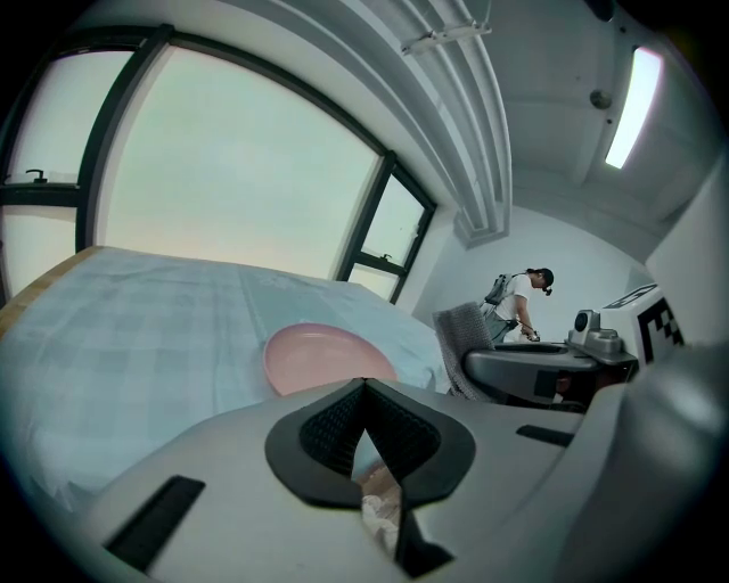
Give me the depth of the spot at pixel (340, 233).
1.30 m
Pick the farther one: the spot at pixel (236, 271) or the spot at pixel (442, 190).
the spot at pixel (442, 190)
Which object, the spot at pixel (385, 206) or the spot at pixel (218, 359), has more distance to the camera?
the spot at pixel (385, 206)
